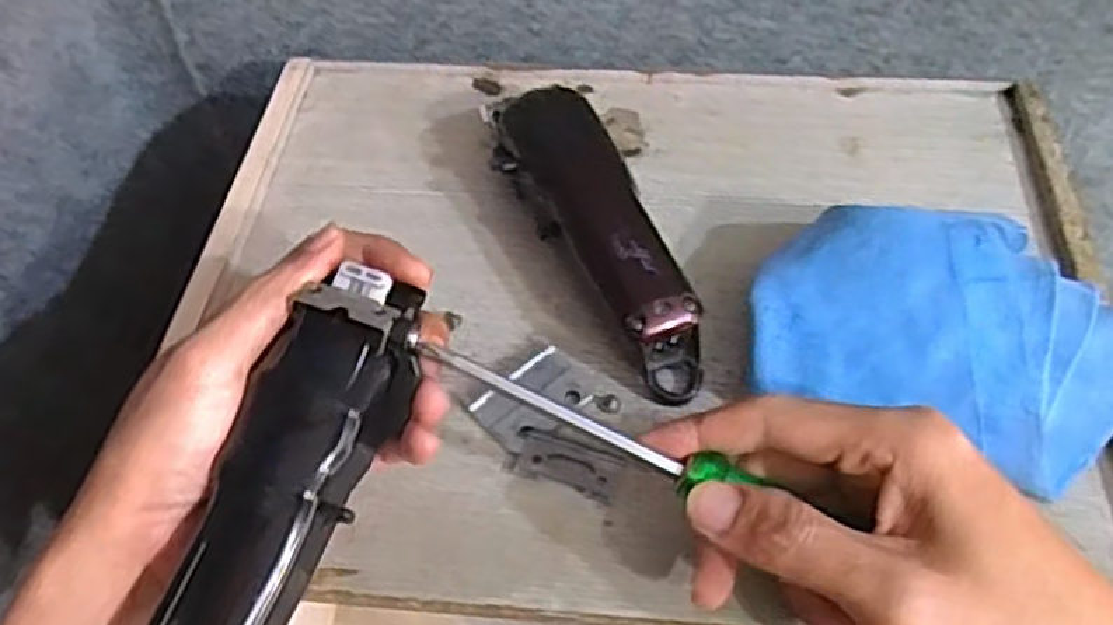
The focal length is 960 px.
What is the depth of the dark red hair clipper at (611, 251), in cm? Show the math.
Endpoints: (505, 97), (701, 386)
Actual span ≈ 15.6 cm
Span in pixels = √((701 - 505)² + (386 - 97)²) = 349 px
Depth = focal length · actual span / span in pixels = 960 · 15.6 / 349 = 42.9 cm
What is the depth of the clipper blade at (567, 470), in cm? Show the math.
Endpoints: (520, 449), (619, 483)
Actual span ≈ 4.1 cm
Span in pixels = √((619 - 520)² + (483 - 449)²) = 105 px
Depth = focal length · actual span / span in pixels = 960 · 4.1 / 105 = 37.5 cm
